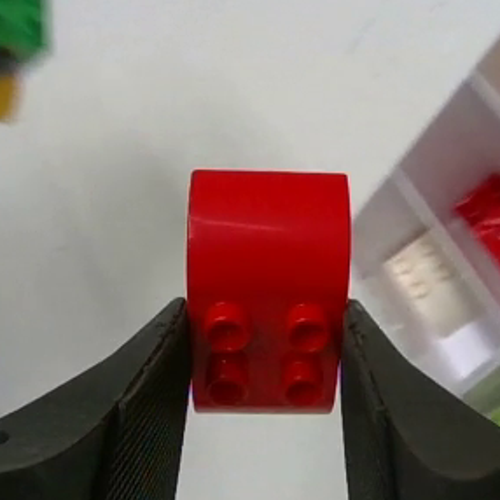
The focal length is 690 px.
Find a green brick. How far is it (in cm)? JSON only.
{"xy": [6, 4], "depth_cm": 27.4}
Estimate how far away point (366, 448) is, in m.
0.093
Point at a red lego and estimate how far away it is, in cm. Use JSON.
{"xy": [266, 231], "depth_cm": 13.1}
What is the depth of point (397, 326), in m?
0.382
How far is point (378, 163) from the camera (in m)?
0.417
